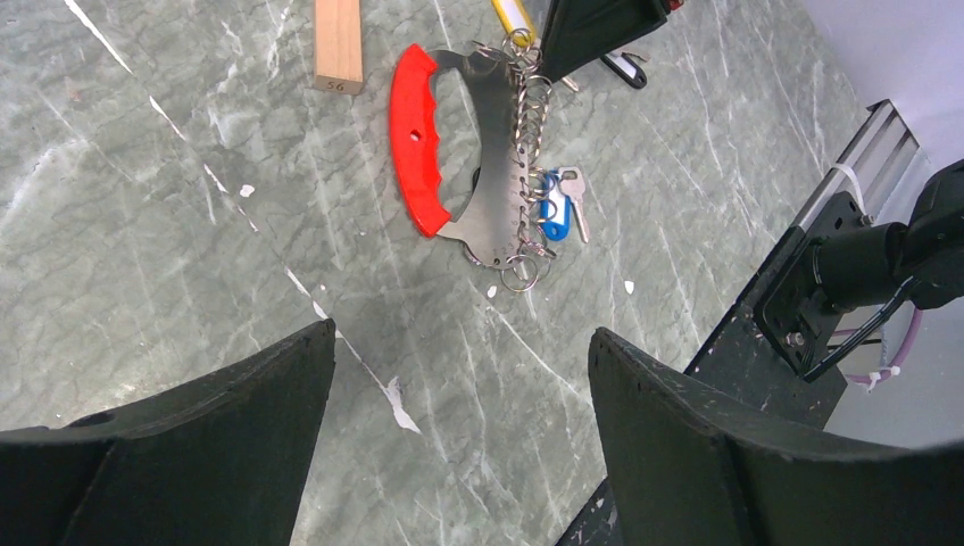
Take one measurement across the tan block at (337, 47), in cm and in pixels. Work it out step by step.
Physical size ≈ 2.6 cm
Opposite edges: (314, 47), (362, 47)
Size in the image = 362 − 314 = 48 px
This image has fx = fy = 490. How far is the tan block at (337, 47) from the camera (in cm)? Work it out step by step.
Depth = focal length × physical size / size in the image = 490 × 2.6 / 48 = 26.5 cm
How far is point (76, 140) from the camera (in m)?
0.219
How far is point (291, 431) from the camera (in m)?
0.115
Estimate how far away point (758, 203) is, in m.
0.422
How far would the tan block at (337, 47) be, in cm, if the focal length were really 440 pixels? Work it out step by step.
Depth = focal length × physical size / size in the image = 440 × 2.6 / 48 = 23.8 cm
